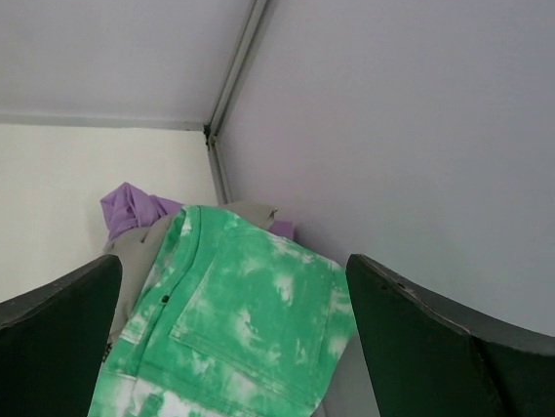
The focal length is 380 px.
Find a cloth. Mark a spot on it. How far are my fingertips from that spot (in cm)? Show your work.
Where the fingertips would meet: pixel (233, 260), depth ≈ 14.9 cm
Cloth: pixel (237, 332), depth ≈ 38.4 cm
Ahead = object depth - fingertip depth = 38.4 - 14.9 = 23.5 cm
Right of the fingertips ≈ -0.2 cm
Down from the fingertips ≈ 10.4 cm
Distance = sqrt(ahead^2 + right^2 + down^2) = sqrt(23.5^2 + (-0.2)^2 + 10.4^2) = 25.7 cm
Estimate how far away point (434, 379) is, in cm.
8.4
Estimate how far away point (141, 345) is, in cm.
35.7
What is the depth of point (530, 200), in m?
0.280
